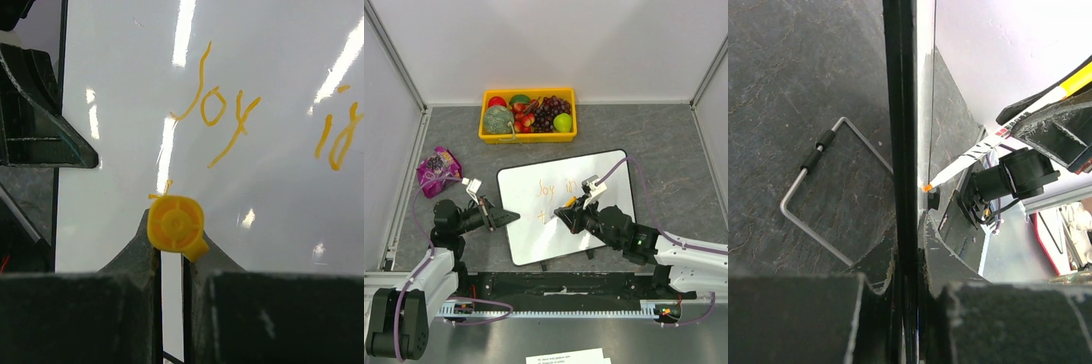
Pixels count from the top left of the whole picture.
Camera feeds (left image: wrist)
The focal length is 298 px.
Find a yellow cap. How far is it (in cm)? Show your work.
Pixel: (175, 224)
Endpoints: (147, 225), (203, 230)
Size in pixels = √((203 − 147)² + (230 − 225)²) = 56 px
Actual size ≈ 1.5 cm
Distance from the camera = focal length × actual size ÷ size in pixels = 298 × 1.5 ÷ 56 = 8.0 cm
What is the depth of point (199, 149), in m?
0.201
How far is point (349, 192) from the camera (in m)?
0.163
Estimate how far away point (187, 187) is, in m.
0.210
